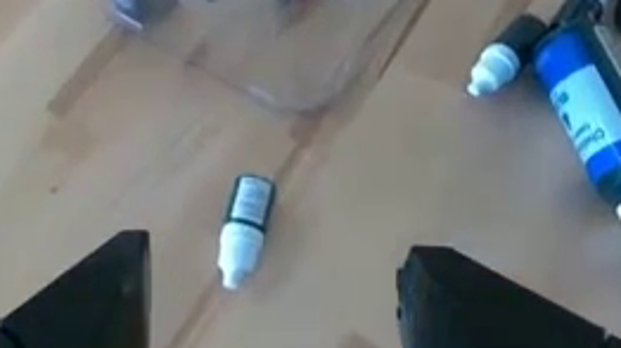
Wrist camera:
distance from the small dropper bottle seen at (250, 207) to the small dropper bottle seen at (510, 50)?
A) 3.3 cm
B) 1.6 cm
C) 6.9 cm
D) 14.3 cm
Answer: D) 14.3 cm
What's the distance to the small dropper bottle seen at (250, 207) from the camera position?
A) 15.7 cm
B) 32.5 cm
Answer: B) 32.5 cm
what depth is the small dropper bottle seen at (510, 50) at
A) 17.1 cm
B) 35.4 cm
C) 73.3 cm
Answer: B) 35.4 cm
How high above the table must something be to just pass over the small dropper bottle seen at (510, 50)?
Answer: 1.7 cm
